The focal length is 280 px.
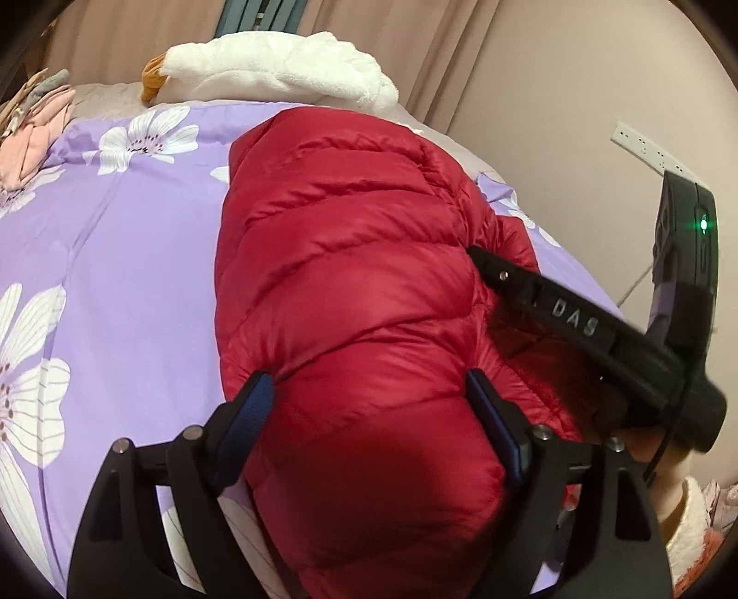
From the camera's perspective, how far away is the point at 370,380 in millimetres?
88

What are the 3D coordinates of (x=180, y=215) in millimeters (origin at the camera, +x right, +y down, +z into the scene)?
(-197, -89, 235)

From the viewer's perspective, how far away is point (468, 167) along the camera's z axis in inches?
24.39

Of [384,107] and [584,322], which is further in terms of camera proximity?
[384,107]

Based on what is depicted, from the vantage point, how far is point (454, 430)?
0.08m

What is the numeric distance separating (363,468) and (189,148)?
1.767ft

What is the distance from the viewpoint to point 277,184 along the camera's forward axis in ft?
0.39

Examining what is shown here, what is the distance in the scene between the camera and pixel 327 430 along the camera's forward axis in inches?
3.24

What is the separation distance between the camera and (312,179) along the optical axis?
11.7 cm

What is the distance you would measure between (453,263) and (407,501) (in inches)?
3.59

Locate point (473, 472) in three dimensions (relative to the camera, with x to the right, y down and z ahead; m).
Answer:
(0.028, 0.047, 0.064)

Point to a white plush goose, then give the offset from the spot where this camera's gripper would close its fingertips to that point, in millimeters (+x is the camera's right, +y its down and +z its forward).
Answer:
(277,69), offset (-186, -500, 270)

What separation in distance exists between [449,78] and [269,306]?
164.9 centimetres

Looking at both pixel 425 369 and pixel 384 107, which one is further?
pixel 384 107

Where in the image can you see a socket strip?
(646,148)

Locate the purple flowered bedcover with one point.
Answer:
(115, 258)

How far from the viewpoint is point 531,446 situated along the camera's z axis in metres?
0.06

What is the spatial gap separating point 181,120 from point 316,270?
527 millimetres

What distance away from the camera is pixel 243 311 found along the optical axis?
114mm

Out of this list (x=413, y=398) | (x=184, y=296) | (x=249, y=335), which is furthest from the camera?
(x=184, y=296)
